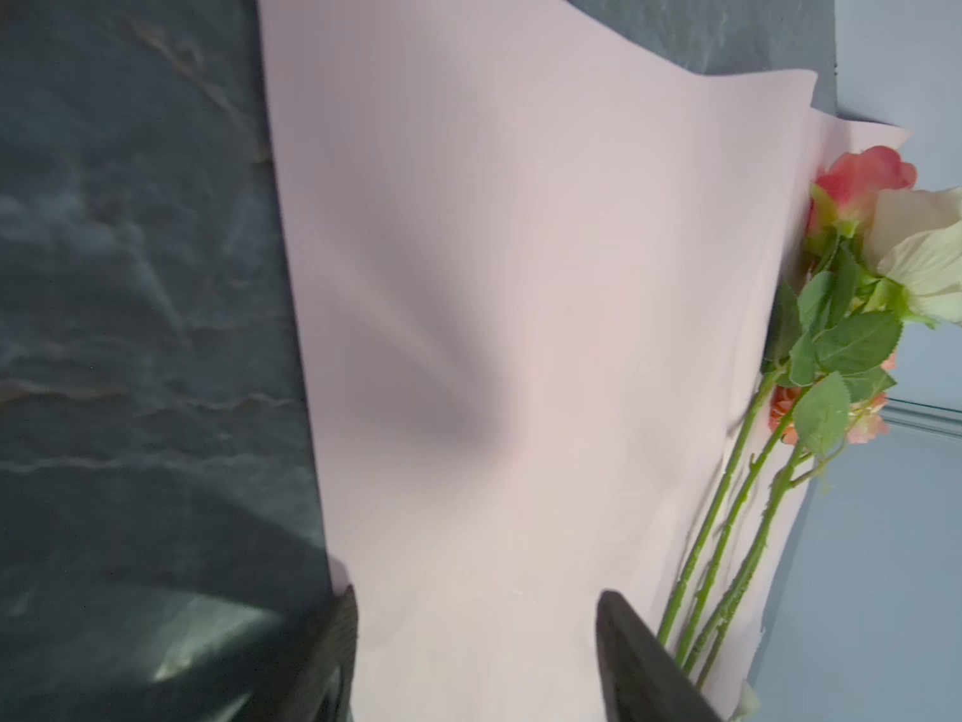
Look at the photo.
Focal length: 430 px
### From fingertips to the wrapping paper at x=543, y=200, what's the distance?
~3.8 inches

### Say whether I should move up or down, in my camera's view, to point at the cream rose at x=934, y=237.
Up

### how much left or right till im lined up with the cream rose at x=934, y=237
10.6 inches right

